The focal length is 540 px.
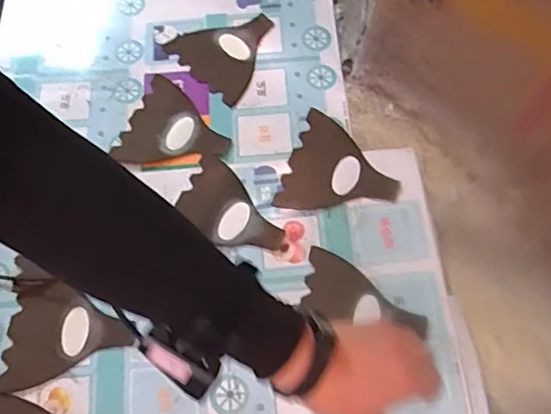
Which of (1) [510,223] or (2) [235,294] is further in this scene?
(1) [510,223]

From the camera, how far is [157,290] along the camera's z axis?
1.229ft

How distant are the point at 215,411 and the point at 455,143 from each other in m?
0.398

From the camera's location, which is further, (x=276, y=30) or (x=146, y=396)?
(x=276, y=30)

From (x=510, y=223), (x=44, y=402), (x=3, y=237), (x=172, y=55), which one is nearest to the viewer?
(x=3, y=237)

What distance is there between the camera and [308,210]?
2.036 feet

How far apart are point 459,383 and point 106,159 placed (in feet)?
1.350

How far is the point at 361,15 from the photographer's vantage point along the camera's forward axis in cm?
69.4

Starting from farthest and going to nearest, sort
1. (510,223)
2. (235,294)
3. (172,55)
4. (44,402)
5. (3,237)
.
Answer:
1. (172,55)
2. (510,223)
3. (44,402)
4. (235,294)
5. (3,237)

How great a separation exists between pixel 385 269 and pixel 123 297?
12.15 inches

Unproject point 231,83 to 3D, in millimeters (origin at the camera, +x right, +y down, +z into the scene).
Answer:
(-57, -161, 701)

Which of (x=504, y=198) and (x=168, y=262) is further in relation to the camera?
(x=504, y=198)

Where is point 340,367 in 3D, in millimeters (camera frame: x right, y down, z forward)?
(49, 120, 404)

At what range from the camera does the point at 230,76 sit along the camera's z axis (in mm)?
708

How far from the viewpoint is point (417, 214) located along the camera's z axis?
2.031 feet

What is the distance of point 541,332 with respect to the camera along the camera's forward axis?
569mm

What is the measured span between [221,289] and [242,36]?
444 mm

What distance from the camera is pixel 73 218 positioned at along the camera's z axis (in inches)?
14.13

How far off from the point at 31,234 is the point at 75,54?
449 millimetres

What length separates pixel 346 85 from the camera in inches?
27.69

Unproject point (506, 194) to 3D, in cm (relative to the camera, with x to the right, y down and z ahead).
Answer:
(25.7, -1.4, 59.8)

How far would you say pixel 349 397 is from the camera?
40.8 cm
